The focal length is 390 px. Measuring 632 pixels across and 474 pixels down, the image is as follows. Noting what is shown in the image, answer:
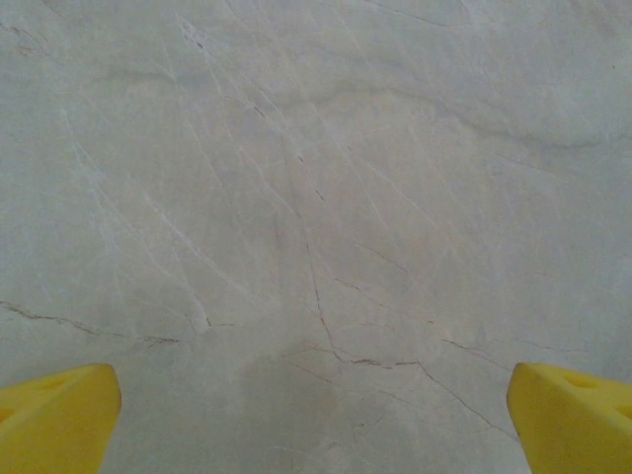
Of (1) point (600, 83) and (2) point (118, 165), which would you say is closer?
(2) point (118, 165)

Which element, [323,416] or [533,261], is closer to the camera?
[323,416]

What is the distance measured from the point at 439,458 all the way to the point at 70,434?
0.129 meters

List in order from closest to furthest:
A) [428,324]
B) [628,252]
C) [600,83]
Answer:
1. [428,324]
2. [628,252]
3. [600,83]

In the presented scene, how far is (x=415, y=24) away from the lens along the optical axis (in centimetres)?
18.8

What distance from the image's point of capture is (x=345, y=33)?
0.560ft

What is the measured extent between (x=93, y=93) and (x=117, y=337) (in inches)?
3.12

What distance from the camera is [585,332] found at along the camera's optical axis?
19.1 cm

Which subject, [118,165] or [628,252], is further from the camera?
[628,252]

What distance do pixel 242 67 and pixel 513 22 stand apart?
6.59 inches

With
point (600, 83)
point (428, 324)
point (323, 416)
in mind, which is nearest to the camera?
point (323, 416)

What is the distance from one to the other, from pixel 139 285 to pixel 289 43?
0.366 ft

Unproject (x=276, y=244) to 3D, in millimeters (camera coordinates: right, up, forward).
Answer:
(-12, -2, 140)

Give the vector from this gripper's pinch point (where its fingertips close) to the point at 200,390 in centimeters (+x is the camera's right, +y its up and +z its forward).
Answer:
(-3.5, -1.3, 2.8)

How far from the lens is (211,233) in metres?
0.132

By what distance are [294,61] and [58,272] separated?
0.115 metres

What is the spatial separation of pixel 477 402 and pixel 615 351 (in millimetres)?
96

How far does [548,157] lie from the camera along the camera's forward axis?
0.678 feet

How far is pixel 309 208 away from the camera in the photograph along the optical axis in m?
0.147

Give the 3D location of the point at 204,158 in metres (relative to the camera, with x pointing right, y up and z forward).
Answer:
(-0.037, 0.028, 0.136)

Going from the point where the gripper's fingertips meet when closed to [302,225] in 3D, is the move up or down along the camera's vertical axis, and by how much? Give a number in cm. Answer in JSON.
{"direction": "up", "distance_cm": 4.0}

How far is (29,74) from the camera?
0.394ft

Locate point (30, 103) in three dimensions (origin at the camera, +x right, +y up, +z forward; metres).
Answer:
(-0.087, 0.042, 0.119)

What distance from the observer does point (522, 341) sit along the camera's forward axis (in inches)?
6.87

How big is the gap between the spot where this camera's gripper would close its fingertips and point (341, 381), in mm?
50

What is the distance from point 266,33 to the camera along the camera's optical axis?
155 millimetres

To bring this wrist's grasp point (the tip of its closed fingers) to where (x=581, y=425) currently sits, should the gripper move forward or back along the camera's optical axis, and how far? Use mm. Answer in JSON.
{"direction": "back", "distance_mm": 23}
